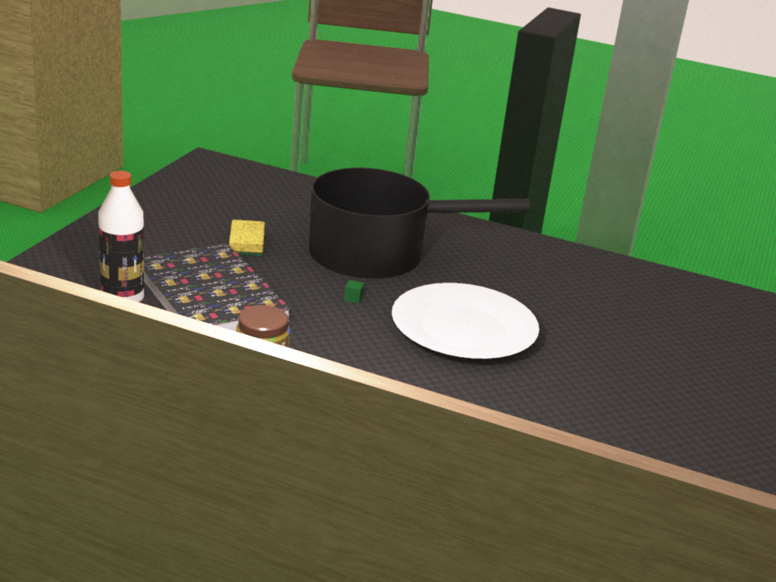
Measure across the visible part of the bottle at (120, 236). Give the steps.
Real size: about 6.3 cm
Edge pixels: (99, 236), (143, 236)
Apparent size = 143 - 99 = 44 px
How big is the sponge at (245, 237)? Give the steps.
Real size: about 5.7 cm
Edge pixels: (229, 236), (263, 239)
Apparent size = sqrt((263 - 229)^2 + (239 - 236)^2) = 34 px
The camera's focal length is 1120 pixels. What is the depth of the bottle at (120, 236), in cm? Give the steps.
Distance = focal length * real size / apparent size = 1120 * 6.3 / 44 = 160.4 cm
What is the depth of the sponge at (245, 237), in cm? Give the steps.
Distance = focal length * real size / apparent size = 1120 * 5.7 / 34 = 187.8 cm
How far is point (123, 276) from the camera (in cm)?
167.0
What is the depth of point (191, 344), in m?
1.10
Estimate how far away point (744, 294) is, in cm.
193.4
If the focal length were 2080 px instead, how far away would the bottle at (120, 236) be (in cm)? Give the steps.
Distance = focal length * real size / apparent size = 2080 * 6.3 / 44 = 297.8 cm
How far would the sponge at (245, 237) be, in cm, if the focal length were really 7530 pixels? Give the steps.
Distance = focal length * real size / apparent size = 7530 * 5.7 / 34 = 1262.4 cm
